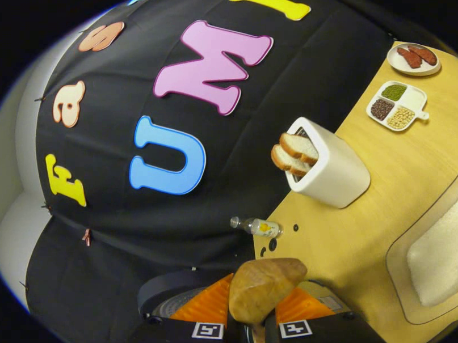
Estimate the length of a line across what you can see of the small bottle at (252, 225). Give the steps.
True size ≈ 18.9 cm
Opposite edges: (230, 221), (281, 232)
Size in pixels = √((281 - 230)² + (232 - 221)²) = 52 px
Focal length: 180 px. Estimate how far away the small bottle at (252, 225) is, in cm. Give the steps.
Depth = focal length · true size / size in pixels = 180 · 18.9 / 52 = 65.4 cm
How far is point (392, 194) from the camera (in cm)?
29.6
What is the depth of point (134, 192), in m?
0.748
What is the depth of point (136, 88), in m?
0.454
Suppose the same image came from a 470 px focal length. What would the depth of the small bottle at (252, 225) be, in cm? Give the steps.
Depth = focal length · true size / size in pixels = 470 · 18.9 / 52 = 170.8 cm
